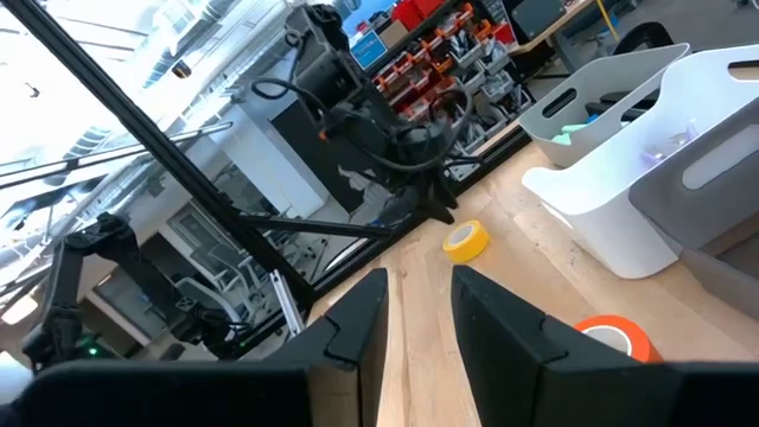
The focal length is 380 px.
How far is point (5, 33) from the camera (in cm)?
287.3
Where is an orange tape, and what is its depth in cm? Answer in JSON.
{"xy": [610, 327], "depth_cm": 25.6}
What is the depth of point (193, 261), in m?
4.343
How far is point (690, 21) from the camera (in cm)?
283.5
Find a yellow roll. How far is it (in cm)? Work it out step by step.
Location: (465, 243)
Edges: (447, 254), (484, 229)
Size in the image = sqrt((484 - 447)^2 + (254 - 229)^2) = 45 px
Physical size ≈ 5.8 cm
Depth = focal length * physical size / size in the image = 380 * 5.8 / 45 = 49.0 cm
